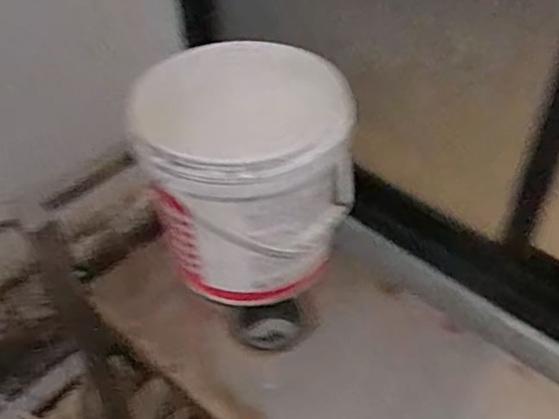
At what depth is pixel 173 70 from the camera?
933 mm

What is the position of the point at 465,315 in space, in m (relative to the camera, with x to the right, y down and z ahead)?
(0.293, 0.167, 0.953)

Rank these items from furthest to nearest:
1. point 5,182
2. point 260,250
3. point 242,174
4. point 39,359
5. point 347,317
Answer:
1. point 39,359
2. point 5,182
3. point 347,317
4. point 260,250
5. point 242,174

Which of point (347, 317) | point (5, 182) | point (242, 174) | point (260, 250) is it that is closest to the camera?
point (242, 174)

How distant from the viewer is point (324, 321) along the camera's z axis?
3.230ft

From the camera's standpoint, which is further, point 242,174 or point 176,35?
point 176,35

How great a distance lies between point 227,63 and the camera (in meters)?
0.944

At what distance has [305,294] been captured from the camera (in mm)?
977

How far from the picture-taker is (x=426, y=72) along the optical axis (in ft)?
2.974

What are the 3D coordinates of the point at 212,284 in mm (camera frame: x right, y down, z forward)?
(-102, 114, 936)

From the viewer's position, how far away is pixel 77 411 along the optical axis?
56.25 inches

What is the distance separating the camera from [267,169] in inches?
29.50

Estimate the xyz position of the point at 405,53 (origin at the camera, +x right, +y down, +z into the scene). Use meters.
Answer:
(0.183, -0.227, 0.887)

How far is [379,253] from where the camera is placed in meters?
0.975

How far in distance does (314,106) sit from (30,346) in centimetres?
87.3

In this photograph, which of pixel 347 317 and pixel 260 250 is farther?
pixel 347 317

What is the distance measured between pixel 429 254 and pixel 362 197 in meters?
0.142

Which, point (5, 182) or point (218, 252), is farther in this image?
point (5, 182)

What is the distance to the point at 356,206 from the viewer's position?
3.153 ft

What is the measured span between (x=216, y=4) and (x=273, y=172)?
22.0 centimetres

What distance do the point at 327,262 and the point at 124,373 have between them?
692 mm

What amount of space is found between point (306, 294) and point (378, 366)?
0.165 metres

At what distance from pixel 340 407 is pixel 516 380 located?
277mm
